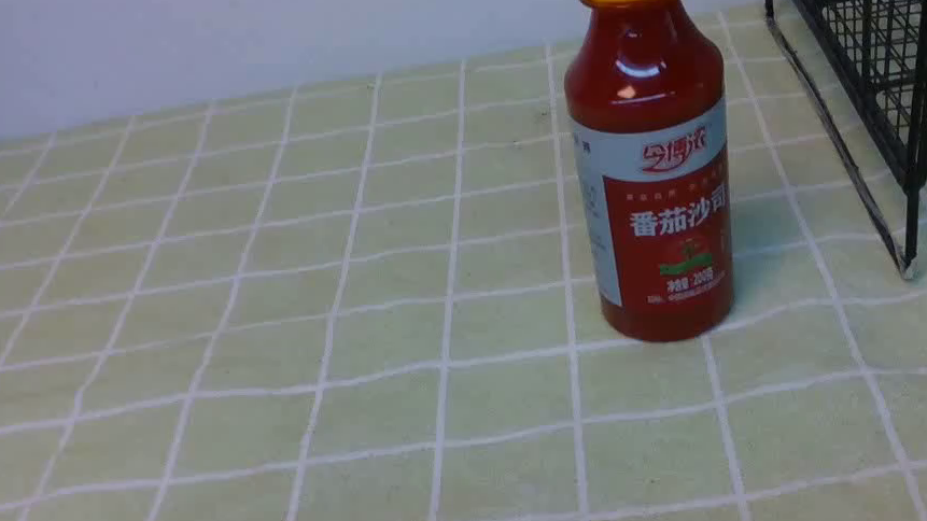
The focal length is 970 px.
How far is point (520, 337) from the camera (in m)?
0.366
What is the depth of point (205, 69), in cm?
55.1
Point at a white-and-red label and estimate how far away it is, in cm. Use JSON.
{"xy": [655, 173], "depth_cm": 30.3}
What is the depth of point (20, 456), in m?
0.358
